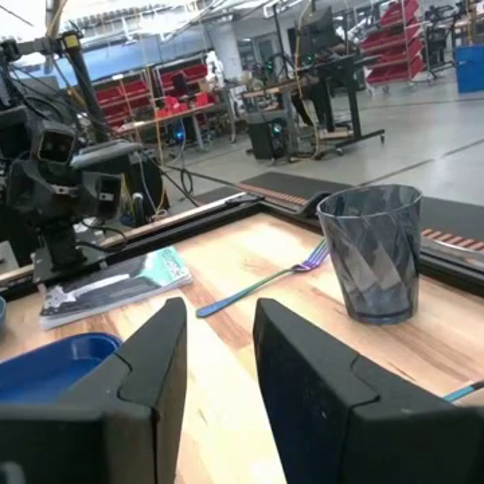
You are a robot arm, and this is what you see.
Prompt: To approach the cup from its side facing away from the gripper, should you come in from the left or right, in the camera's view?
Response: right

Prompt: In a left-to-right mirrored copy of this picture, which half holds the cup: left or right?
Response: left

